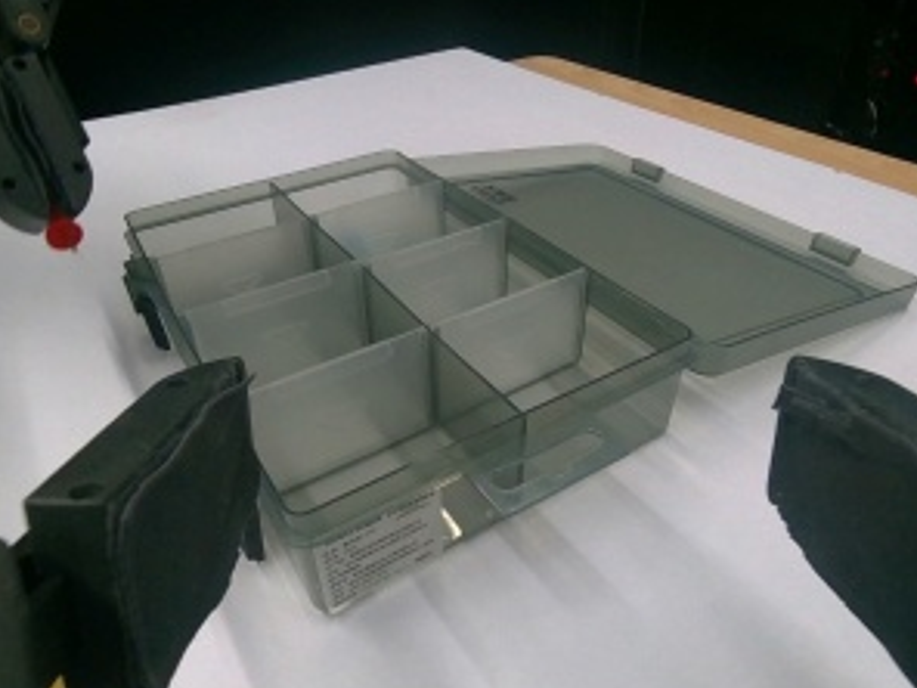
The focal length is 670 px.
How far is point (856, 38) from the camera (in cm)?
155.1
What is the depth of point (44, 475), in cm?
22.0
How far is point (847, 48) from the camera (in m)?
1.524
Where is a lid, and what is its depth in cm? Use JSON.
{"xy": [760, 280], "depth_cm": 29.5}
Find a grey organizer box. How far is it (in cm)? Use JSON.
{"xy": [413, 252], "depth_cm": 24.9}
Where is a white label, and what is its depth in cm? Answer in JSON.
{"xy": [394, 543], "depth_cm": 17.2}
